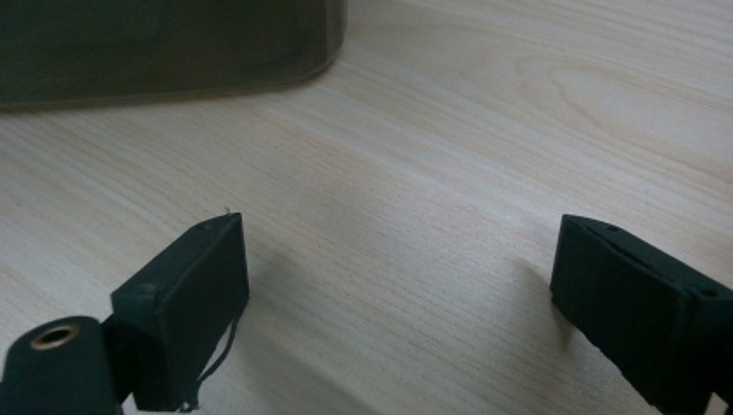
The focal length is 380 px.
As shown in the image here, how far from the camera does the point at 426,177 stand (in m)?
0.120

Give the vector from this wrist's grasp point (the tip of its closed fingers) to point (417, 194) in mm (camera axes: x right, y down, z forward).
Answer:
(7, -10, 5)

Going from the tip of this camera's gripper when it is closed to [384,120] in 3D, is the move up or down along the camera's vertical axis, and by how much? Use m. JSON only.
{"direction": "up", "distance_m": 0.037}

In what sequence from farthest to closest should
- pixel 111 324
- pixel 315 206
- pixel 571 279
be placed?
pixel 315 206, pixel 571 279, pixel 111 324

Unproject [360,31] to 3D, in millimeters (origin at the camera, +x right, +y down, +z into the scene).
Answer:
(-2, -72, 154)

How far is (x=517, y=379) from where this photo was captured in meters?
0.092

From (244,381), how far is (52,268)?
2.60 inches

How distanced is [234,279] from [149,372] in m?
0.025

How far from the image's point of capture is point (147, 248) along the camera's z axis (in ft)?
0.358

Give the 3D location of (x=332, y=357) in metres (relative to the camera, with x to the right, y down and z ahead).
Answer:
(-0.008, 0.038, 0.095)

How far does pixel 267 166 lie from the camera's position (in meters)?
0.123

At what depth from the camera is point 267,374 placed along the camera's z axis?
93mm

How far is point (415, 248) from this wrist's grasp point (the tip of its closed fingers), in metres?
0.008

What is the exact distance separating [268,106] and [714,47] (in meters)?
0.176

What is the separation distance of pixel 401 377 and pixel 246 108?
10.2 centimetres

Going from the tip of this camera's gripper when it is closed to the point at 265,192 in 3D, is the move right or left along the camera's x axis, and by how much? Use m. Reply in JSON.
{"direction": "left", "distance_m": 0.040}

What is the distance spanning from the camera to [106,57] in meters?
0.144

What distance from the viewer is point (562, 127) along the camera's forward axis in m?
0.130

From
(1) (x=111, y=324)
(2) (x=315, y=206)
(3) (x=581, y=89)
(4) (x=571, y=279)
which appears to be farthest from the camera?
(3) (x=581, y=89)

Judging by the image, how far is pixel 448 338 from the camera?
0.097 metres

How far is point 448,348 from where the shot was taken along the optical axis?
3.77 inches

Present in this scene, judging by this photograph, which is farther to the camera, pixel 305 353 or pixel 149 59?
pixel 149 59

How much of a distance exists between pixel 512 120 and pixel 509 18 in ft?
0.186

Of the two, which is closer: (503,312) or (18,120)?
(503,312)

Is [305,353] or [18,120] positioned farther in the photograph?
[18,120]

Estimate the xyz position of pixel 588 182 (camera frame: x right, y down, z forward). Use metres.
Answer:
(0.071, -0.008, 0.119)

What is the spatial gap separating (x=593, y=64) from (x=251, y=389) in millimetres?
163
